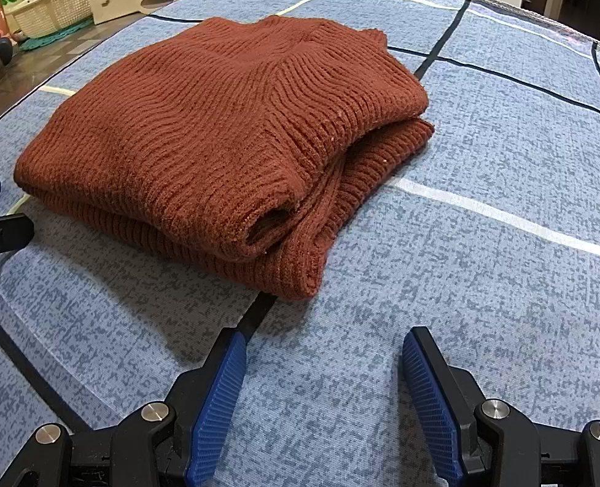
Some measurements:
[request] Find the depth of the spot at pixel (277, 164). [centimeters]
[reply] Somewhere near 11.7cm.
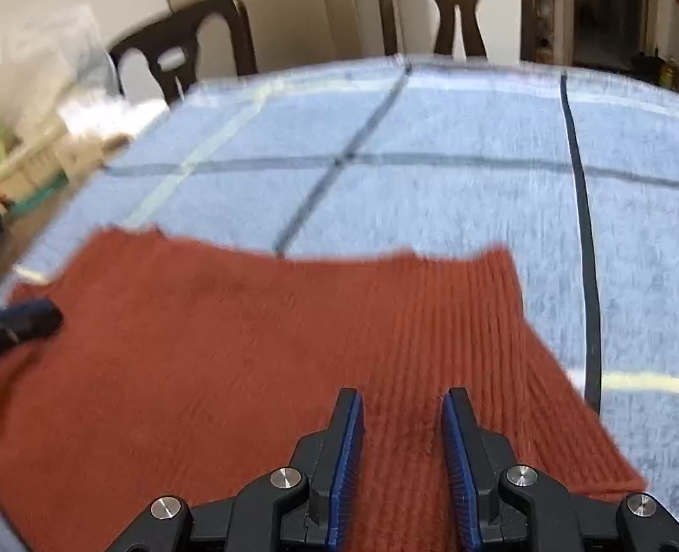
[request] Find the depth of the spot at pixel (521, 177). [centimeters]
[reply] Somewhere near 22.5cm.
